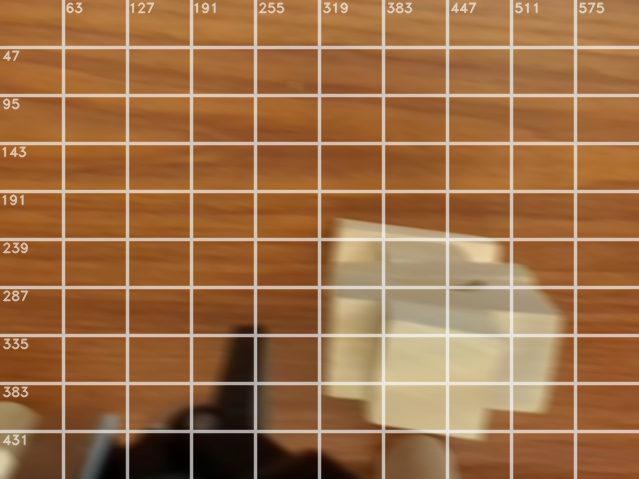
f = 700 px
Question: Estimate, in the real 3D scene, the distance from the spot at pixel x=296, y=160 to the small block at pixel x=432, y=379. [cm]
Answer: 12.0

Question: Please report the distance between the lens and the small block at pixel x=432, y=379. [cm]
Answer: 18.0

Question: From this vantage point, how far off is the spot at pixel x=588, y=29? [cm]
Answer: 26.0

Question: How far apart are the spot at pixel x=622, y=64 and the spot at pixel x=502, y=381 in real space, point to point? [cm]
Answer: 14.2

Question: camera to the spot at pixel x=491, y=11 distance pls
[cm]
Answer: 25.9

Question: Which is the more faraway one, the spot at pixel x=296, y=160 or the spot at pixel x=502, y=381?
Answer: spot at pixel x=296, y=160

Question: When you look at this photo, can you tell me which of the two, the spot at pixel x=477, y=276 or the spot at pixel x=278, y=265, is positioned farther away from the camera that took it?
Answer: spot at pixel x=278, y=265

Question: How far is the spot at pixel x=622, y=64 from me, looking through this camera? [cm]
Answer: 26.2

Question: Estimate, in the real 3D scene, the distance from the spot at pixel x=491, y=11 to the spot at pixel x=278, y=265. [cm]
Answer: 12.5

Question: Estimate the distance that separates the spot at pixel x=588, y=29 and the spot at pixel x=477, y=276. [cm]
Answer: 11.4

